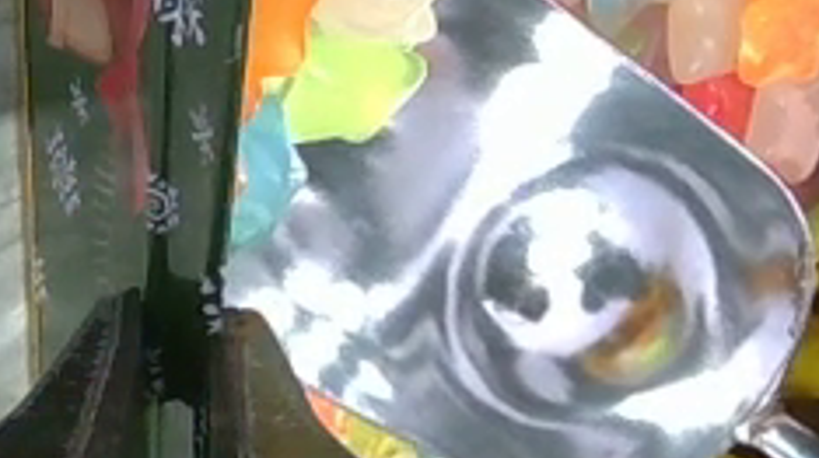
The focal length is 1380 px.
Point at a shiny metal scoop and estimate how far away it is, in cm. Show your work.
Location: (547, 281)
Edges: (415, 442), (625, 58)
Apparent span = sqrt((625 - 415)^2 + (442 - 58)^2) = 438 px
Actual span ≈ 5.7 cm
Distance = focal length * actual span / apparent span = 1380 * 5.7 / 438 = 18.0 cm
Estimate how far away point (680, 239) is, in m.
0.18
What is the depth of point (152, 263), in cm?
13.5
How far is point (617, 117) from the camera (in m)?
0.18
